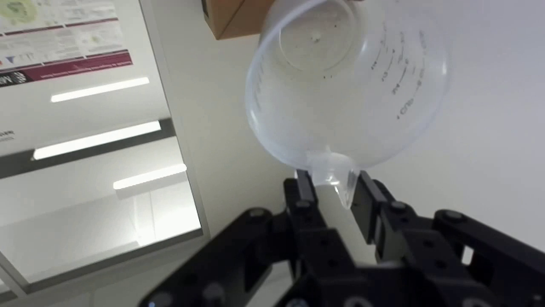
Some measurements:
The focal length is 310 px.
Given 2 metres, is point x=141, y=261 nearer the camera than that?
yes
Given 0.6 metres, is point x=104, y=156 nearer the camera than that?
no
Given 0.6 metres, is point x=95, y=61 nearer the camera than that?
no
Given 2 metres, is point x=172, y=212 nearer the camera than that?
yes
